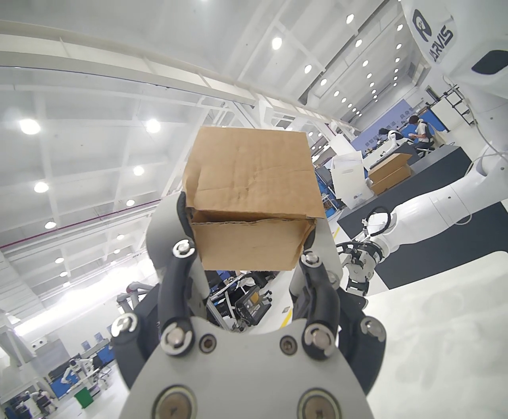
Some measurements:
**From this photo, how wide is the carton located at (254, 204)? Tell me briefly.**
Looks like 74mm.

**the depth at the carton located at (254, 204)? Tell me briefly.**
The depth is 102mm.

